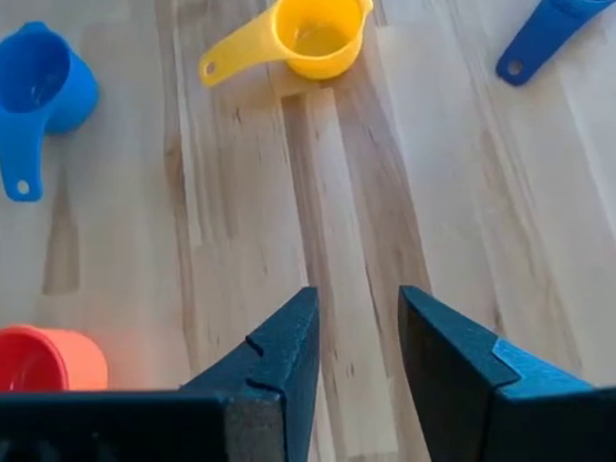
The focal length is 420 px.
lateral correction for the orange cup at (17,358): left
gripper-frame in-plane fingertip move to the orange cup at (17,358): left: 23 cm and down: 13 cm
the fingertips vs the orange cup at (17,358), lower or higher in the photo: higher
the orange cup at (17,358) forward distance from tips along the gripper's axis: 14 cm
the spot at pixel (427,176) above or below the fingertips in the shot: above
